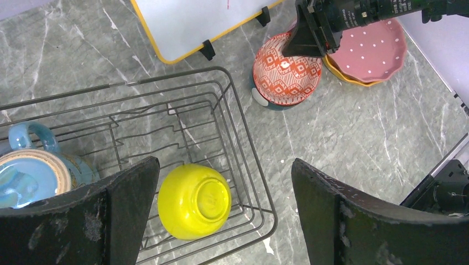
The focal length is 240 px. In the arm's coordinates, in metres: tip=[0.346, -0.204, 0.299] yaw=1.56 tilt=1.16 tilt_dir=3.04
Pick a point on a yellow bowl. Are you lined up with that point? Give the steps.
Yellow bowl: at (194, 195)
Spot straight below the gripper: (200, 181)
Offset right in the picture ≈ -0.007 m
Offset up in the picture ≈ -0.019 m
Picture right, in the arm's axes = (cos(yaw), sin(yaw)) = (cos(1.56), sin(1.56)) = (0.011, 1.000)
Picture up, in the arm's axes = (-sin(yaw), cos(yaw)) = (-1.000, 0.011)
Move = offset right × picture right + offset up × picture up = -0.007 × (0.011, 1.000) + (-0.019) × (-1.000, 0.011) = (0.019, -0.007) m
New position = tip + move = (0.346, -0.204) + (0.019, -0.007) = (0.365, -0.211) m
Distance to move = √(0.019² + (-0.007)²) = 0.02025 m
Lined up (within 0.02 m)? 0.02025 ≥ 0.02, so no
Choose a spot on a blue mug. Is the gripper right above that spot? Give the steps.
Blue mug: at (41, 173)
Spot straight below the gripper: (200, 181)
Offset right in the picture ≈ -0.171 m
Offset up in the picture ≈ 0.000 m
Picture right, in the arm's axes = (cos(yaw), sin(yaw)) = (cos(1.56), sin(1.56)) = (0.011, 1.000)
Picture up, in the arm's axes = (-sin(yaw), cos(yaw)) = (-1.000, 0.011)
Move = offset right × picture right + offset up × picture up = -0.171 × (0.011, 1.000) + 0.000 × (-1.000, 0.011) = (-0.002, -0.171) m
New position = tip + move = (0.346, -0.204) + (-0.002, -0.171) = (0.344, -0.375) m
Distance to move = √((-0.002)² + (-0.171)²) = 0.171 m
Lined up (within 0.02 m)? 0.171 ≥ 0.02, so no
